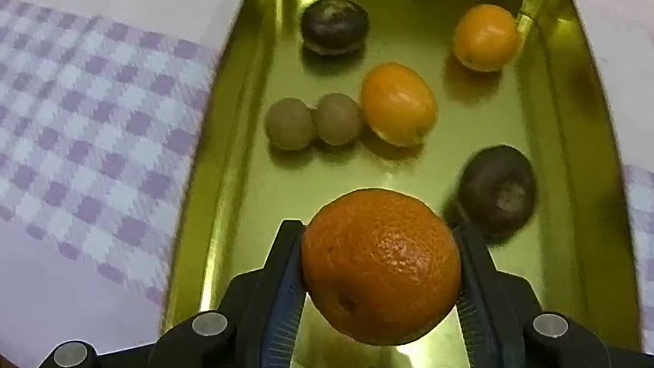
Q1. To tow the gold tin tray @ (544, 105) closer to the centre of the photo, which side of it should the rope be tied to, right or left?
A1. Left

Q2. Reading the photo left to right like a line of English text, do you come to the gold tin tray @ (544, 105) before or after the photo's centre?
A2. After

